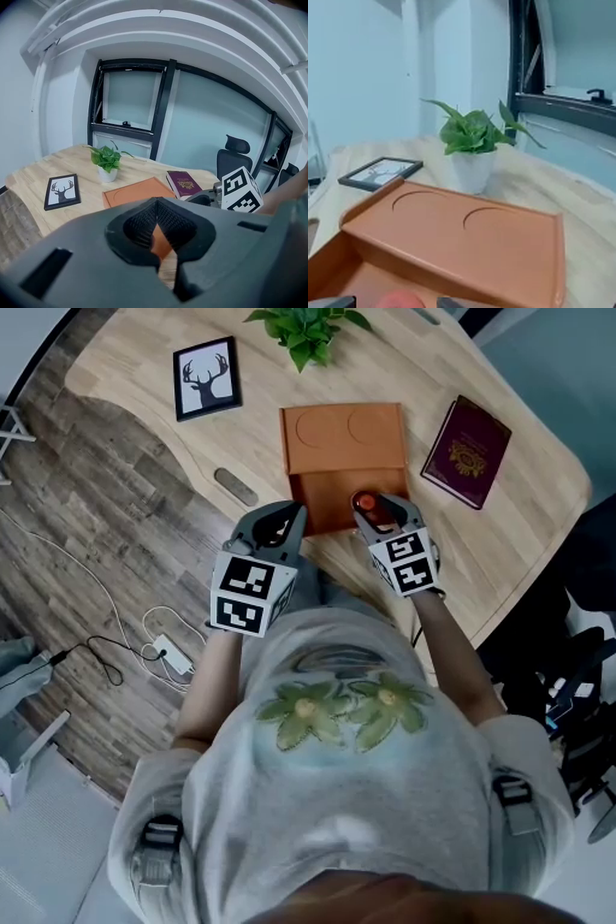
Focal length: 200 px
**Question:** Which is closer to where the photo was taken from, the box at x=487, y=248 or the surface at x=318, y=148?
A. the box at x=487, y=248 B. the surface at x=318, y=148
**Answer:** A

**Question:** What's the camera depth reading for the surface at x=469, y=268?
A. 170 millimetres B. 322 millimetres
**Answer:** A

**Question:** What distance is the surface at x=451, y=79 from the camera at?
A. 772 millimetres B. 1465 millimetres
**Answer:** B

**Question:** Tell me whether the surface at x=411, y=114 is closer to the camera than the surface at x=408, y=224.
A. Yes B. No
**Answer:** B

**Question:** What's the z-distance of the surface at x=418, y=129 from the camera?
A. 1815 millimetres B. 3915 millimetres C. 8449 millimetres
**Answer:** A

